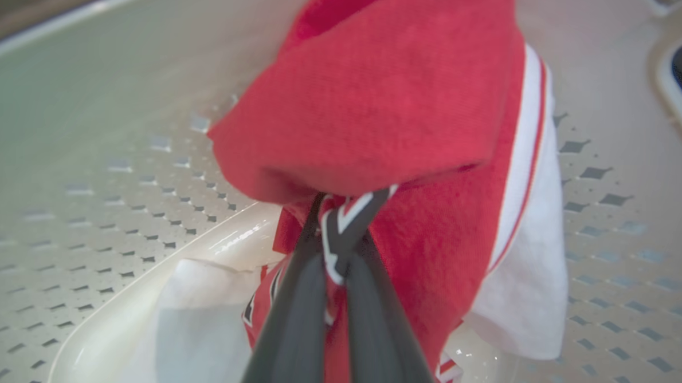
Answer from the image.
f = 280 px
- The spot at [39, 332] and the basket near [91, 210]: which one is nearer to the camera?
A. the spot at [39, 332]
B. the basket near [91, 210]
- B
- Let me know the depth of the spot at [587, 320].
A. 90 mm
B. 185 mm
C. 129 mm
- C
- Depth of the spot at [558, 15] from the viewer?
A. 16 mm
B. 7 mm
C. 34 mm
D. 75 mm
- D
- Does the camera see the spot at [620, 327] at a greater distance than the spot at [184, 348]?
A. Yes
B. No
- B
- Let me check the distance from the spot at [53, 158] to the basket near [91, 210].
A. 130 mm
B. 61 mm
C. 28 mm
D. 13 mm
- C
